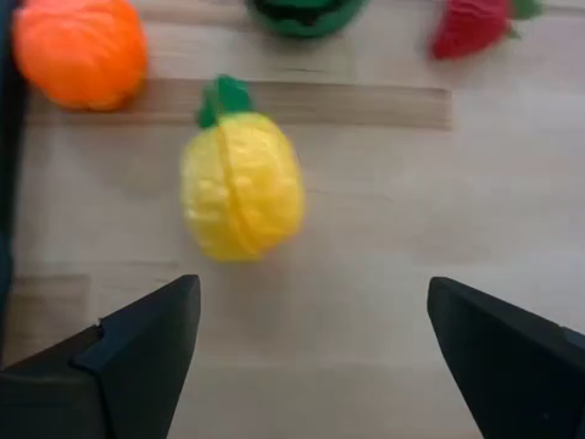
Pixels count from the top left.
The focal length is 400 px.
**Question:** Relative move from jaws to the yellow toy lemon?
**Answer:** 24 mm to the left / 18 mm up / 43 mm forward

**Question:** Q: how far are the fingertips from the orange fruit located at [79, 40]?
**Answer:** About 132 mm

